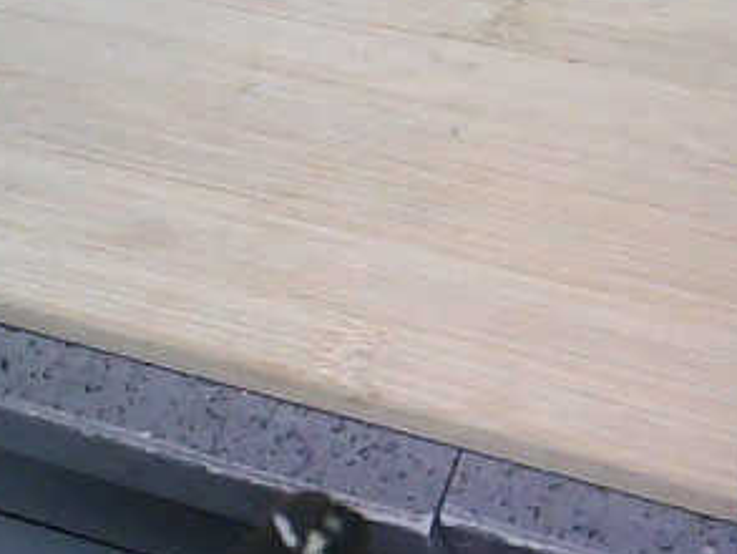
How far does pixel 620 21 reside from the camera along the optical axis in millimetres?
334

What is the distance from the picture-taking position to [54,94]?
0.36 metres

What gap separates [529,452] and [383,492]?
0.04 m

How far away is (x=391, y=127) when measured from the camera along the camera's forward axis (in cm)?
33.0

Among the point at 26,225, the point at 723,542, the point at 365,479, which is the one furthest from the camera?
the point at 26,225

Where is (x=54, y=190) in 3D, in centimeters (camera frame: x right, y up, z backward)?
(-8.2, 2.3, -34.0)

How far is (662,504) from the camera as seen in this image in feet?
0.90

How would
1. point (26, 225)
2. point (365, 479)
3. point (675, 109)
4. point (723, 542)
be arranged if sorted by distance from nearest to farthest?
point (723, 542)
point (365, 479)
point (675, 109)
point (26, 225)

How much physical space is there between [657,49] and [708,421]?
0.360 feet

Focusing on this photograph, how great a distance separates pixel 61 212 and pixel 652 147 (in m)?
0.15

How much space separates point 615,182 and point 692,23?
0.06m

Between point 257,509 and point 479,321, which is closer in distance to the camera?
point 479,321

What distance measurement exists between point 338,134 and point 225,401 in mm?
76

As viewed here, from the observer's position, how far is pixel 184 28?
1.190ft

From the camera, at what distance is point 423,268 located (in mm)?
305

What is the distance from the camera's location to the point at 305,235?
317mm

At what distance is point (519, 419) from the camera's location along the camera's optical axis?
279 mm

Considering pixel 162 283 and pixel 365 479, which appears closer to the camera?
pixel 365 479

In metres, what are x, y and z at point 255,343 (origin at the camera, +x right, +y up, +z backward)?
(-0.027, -0.016, -0.304)

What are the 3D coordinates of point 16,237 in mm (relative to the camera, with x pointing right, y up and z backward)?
(-90, 10, -335)

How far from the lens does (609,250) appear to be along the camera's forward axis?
29.7cm

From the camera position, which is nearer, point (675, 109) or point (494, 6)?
point (675, 109)
